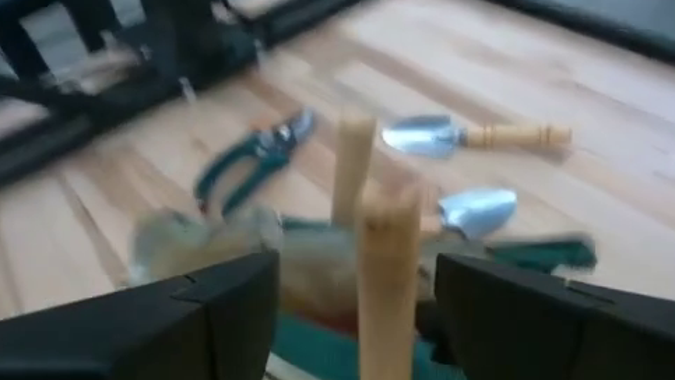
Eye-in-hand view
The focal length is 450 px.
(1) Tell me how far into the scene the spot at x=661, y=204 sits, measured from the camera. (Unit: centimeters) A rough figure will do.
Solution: I'd estimate 39 cm.
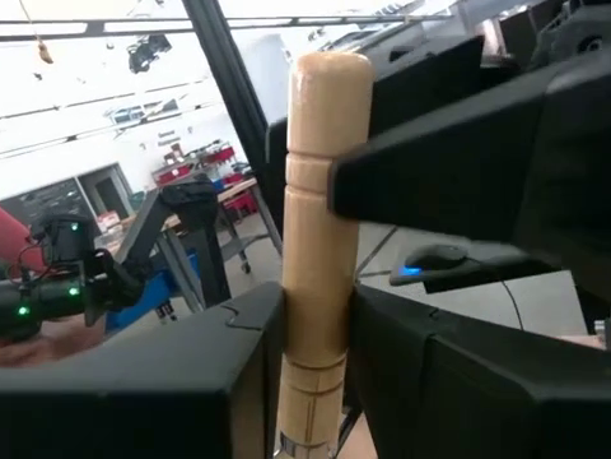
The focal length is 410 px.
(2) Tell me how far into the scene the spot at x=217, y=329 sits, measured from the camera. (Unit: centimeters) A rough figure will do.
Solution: I'd estimate 6 cm.
